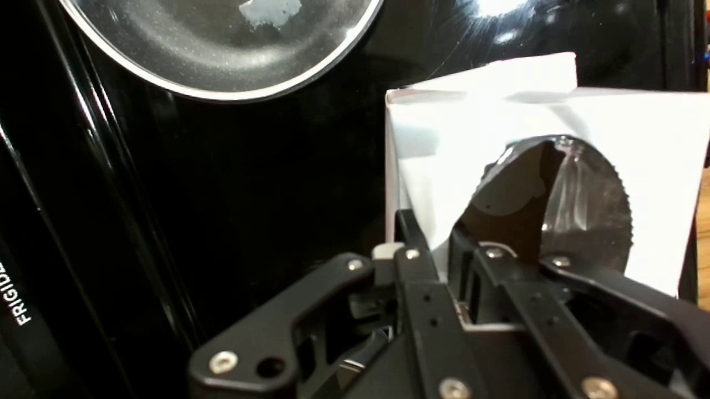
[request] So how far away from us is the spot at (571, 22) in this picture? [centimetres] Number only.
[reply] 37.4
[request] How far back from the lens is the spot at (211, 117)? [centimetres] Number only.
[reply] 40.8
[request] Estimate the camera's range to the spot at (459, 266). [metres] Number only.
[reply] 0.139
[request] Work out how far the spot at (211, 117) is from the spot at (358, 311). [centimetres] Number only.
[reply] 34.5
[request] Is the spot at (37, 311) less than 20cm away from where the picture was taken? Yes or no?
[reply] No.
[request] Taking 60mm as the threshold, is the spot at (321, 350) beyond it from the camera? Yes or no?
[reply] Yes.
